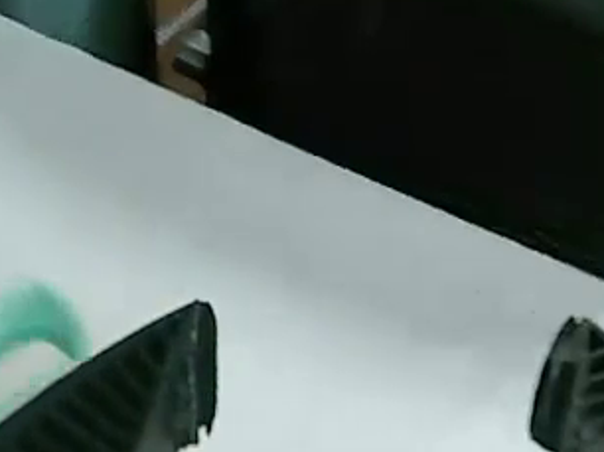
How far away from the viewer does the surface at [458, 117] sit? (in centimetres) The depth is 56.9 centimetres.
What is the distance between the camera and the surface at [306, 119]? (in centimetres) Roughly 65.6 centimetres from the viewpoint.
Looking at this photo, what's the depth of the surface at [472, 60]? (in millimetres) 525 millimetres.
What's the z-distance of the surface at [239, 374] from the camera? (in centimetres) 43.5 centimetres or so.
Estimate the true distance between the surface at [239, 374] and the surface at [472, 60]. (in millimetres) 233 millimetres
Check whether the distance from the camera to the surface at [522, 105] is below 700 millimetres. yes
